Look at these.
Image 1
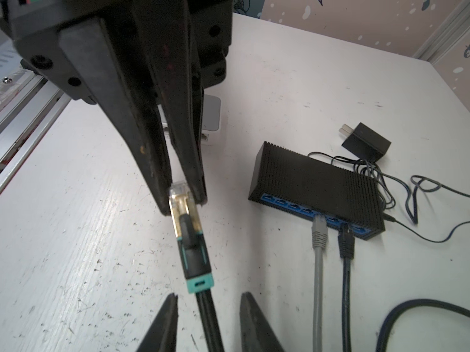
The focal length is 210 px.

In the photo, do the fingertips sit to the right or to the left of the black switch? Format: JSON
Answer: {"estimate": "left"}
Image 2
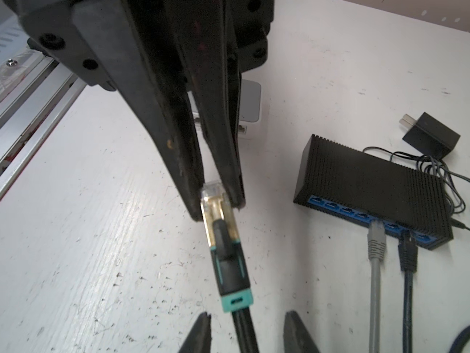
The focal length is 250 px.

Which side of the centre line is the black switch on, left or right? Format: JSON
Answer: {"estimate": "right"}
